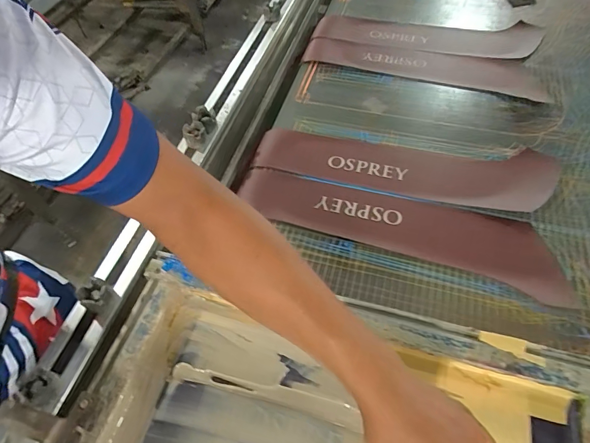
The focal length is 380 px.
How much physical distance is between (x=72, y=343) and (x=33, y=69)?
1.119 ft

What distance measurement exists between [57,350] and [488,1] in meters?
1.205

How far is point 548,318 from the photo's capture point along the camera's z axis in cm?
46.6

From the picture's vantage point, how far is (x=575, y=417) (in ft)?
1.321

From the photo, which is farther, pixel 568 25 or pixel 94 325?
pixel 568 25

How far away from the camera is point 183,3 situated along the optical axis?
6.469ft

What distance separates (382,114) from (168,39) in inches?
75.34

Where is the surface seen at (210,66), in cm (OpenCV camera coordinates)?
(-42.9, -78.5, 191.8)

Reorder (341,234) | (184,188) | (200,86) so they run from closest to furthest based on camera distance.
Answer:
1. (184,188)
2. (341,234)
3. (200,86)

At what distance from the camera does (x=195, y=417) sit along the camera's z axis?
40.9cm

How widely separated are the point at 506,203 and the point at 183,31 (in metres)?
2.044

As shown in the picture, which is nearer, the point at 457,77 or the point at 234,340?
the point at 234,340

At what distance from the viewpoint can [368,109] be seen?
2.250ft

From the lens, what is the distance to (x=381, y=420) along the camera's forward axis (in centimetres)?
28.1

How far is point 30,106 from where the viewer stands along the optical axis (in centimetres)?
20.3

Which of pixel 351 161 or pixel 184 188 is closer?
pixel 184 188

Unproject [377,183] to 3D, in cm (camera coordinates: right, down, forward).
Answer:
(13.0, -6.0, 59.6)

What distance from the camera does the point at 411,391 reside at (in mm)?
286

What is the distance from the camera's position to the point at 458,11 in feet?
3.252

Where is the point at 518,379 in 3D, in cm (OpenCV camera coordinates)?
(24.9, 17.5, 42.0)

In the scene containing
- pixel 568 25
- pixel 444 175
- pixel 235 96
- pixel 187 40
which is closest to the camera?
pixel 444 175

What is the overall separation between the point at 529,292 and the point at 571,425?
150 mm

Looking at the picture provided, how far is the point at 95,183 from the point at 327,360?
21.1cm
